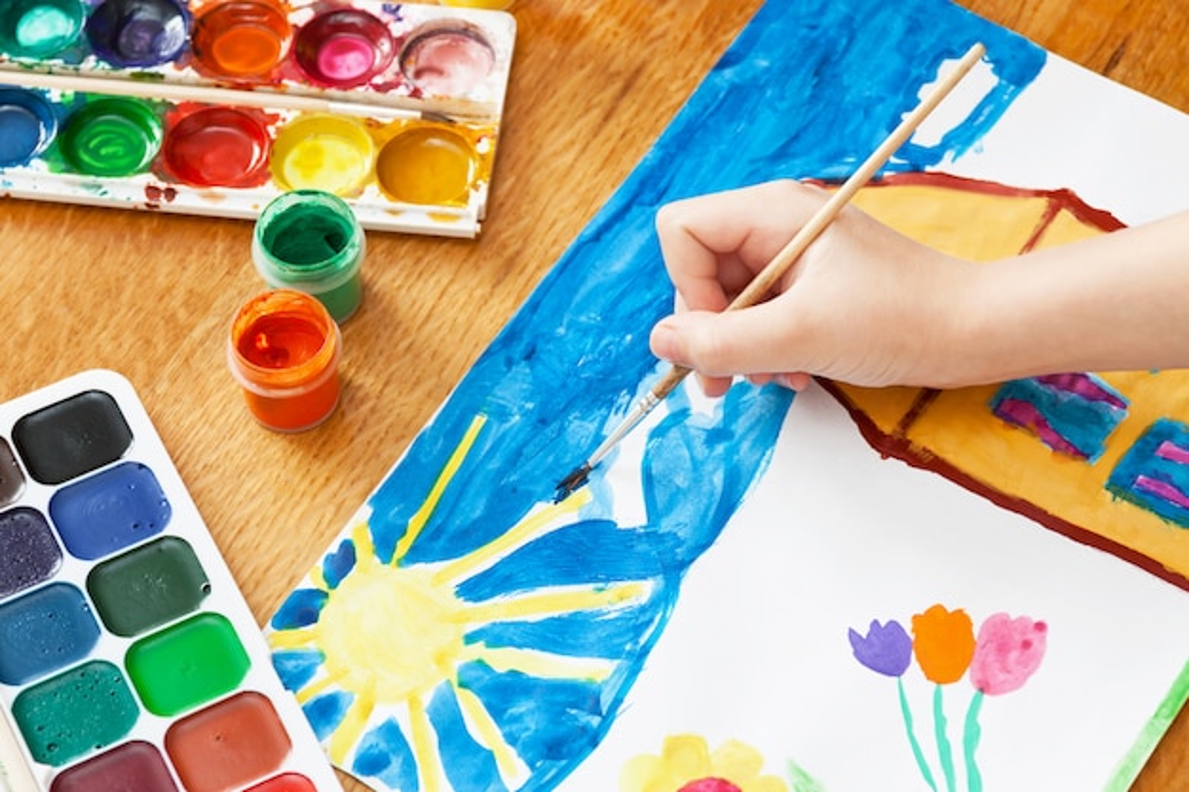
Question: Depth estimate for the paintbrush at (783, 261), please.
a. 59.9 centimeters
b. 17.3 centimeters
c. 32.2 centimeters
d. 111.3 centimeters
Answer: a

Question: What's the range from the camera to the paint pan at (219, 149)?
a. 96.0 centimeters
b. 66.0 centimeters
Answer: b

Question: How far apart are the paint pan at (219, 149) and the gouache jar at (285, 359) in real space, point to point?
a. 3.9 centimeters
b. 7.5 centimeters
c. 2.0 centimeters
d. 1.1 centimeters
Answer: b

